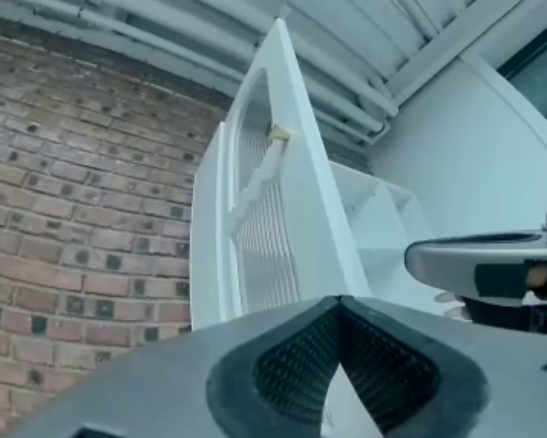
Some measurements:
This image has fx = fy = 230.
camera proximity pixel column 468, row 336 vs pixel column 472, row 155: pixel column 468, row 336
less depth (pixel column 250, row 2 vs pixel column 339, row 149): pixel column 250, row 2
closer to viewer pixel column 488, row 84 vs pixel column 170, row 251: pixel column 170, row 251
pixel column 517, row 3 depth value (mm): 539
